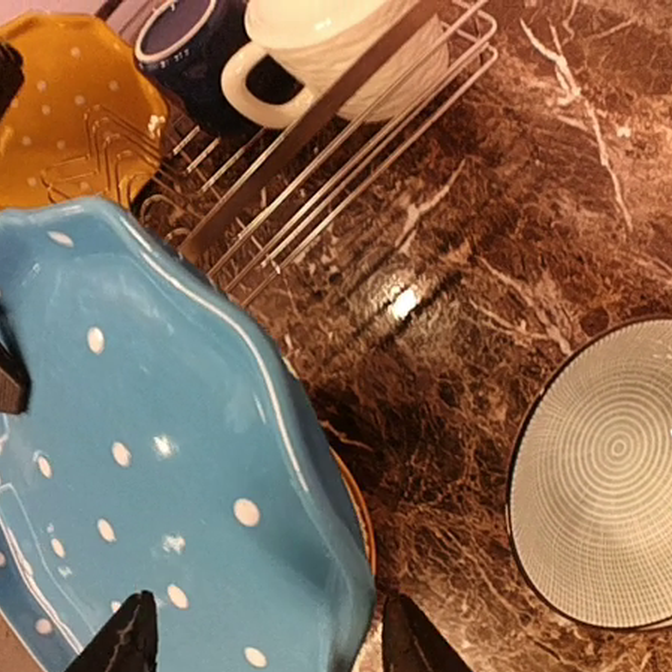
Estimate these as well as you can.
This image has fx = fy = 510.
Operator: what sideways direction should the yellow dotted plate located at [80, 133] move in to be centred in the image horizontally?
Robot: Right.
Operator: To get the blue plate located at [166, 467] over to the yellow dotted plate located at [80, 133], would it have to move closer to the camera or farther from the camera?
Robot: Farther.
Operator: quick one: in the image, would the blue plate located at [166, 467] go down or up to get to the yellow dotted plate located at [80, 133]?
Robot: Up.
Operator: Which way sideways should the blue plate located at [166, 467] move so that it sits halfway across the photo horizontally?
Robot: Right.
